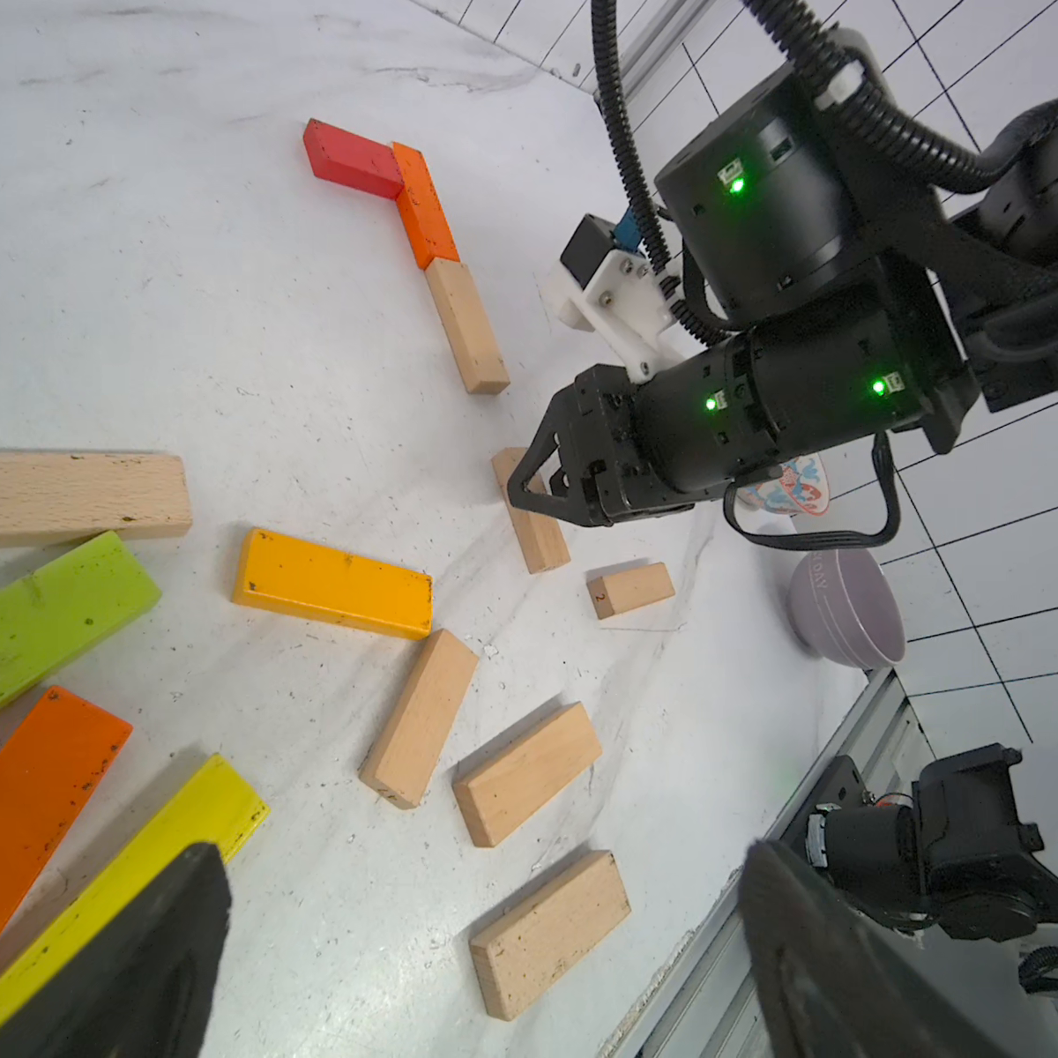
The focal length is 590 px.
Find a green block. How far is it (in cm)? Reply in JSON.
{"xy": [43, 619], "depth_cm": 19.6}
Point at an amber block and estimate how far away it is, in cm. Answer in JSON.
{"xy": [334, 580], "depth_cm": 26.7}
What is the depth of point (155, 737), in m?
0.216
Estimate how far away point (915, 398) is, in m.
0.199
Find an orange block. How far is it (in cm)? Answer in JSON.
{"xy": [426, 216], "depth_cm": 40.3}
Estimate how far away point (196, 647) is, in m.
0.235
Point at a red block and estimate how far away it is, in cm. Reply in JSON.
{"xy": [349, 159], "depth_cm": 37.5}
